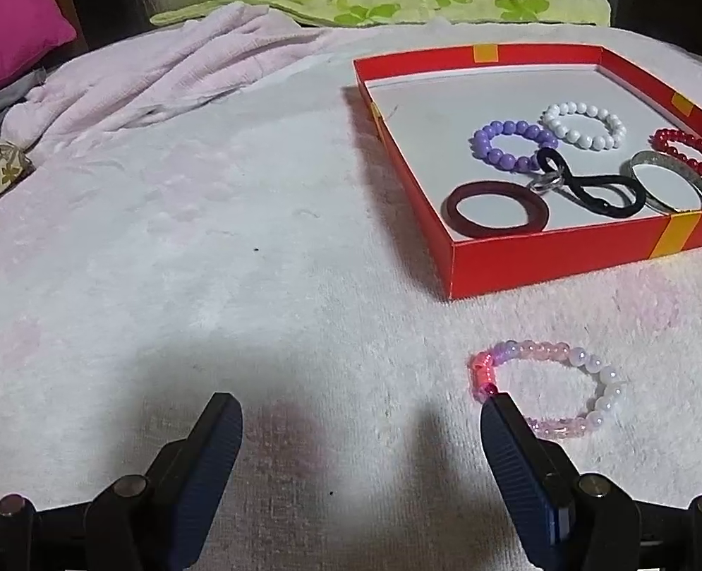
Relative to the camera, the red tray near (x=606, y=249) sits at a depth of 0.176 metres.
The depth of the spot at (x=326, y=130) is 0.320 metres.
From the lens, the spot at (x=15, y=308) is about 0.237 metres away.
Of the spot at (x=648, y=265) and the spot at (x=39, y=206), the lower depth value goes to the spot at (x=648, y=265).
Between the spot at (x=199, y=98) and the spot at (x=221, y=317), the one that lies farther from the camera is the spot at (x=199, y=98).
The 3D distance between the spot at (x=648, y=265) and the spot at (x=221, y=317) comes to 0.217 metres.
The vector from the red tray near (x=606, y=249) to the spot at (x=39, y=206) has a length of 0.461 metres.
